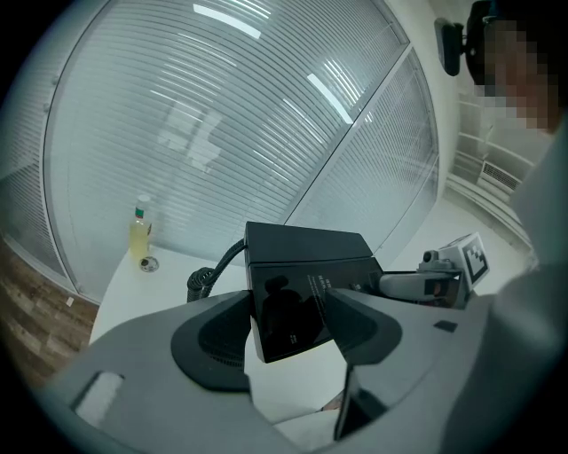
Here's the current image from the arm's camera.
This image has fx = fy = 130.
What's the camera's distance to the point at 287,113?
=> Close to 0.358 metres.
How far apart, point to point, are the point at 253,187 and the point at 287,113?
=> Looks like 0.275 metres.
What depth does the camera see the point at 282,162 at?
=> Estimated at 0.449 metres.
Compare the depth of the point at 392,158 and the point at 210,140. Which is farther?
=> The point at 392,158, by depth.
